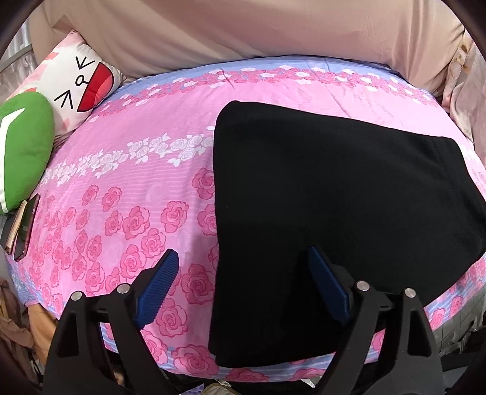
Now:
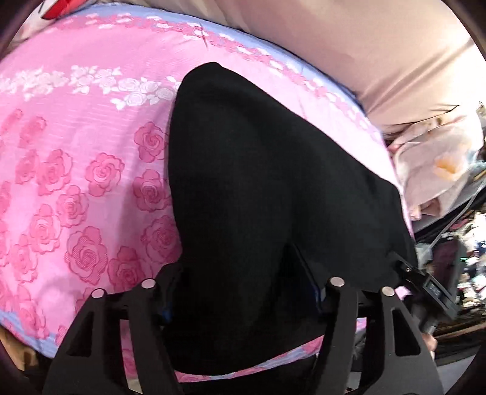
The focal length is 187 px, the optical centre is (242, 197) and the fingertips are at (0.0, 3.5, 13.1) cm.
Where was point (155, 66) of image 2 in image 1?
[194, 122]
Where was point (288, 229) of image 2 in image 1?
[321, 229]
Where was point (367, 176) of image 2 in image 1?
[419, 143]
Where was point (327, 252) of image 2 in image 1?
[372, 243]
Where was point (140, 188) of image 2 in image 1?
[203, 220]
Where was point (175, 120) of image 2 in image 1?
[214, 162]
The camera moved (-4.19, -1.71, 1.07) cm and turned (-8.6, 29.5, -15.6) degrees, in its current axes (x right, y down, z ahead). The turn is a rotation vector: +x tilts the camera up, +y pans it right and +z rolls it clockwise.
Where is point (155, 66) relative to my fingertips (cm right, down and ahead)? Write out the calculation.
Match in image 1: (194, 122)
Lens distortion: too large to triangulate
Depth by eye ≈ 17.7 cm
Right of the camera ≈ -11.2 cm
Down from the camera ≈ -16.9 cm
Offset = (right, down, depth) − fingertips = (-11.2, -16.9, 17.7) − (0.0, 3.5, 13.1) = (-11.2, -20.4, 4.6) cm
Between the fingers? no
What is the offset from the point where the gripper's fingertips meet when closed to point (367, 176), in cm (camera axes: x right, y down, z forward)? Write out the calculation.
Match in image 1: (419, 143)
Lens distortion: too large to triangulate
Depth by eye ≈ 22.6 cm
Right of the camera ≈ 18.2 cm
Down from the camera ≈ -3.1 cm
Offset = (right, down, depth) − fingertips = (18.2, -3.1, 22.6) − (0.0, 3.5, 13.1) = (18.2, -6.6, 9.5) cm
Between the fingers? no
